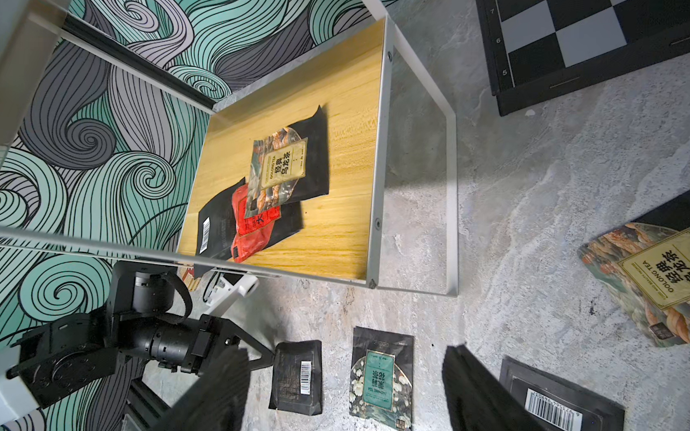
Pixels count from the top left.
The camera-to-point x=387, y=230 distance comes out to 0.36 m.
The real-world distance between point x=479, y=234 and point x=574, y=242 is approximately 0.08 m.
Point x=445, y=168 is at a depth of 0.33 m.
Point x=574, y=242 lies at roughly 0.24 m from the camera.
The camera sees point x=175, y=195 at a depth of 0.78 m.
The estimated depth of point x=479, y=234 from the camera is 0.29 m.
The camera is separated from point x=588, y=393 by 0.22 m.
